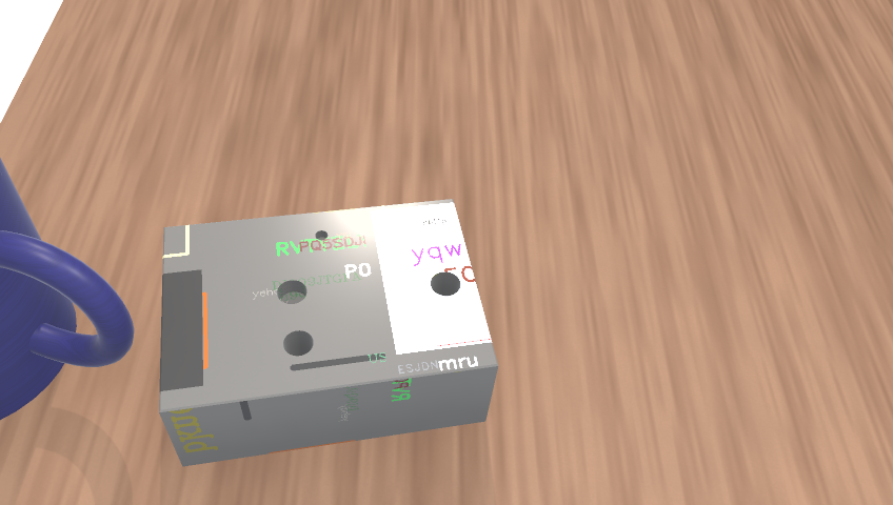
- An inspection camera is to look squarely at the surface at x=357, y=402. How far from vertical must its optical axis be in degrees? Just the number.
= 90
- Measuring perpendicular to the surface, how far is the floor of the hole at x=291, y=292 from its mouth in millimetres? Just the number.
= 6
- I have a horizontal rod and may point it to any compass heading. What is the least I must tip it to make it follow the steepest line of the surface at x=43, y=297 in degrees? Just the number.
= 90
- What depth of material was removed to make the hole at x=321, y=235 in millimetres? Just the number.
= 3
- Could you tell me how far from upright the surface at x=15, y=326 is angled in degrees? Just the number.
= 0
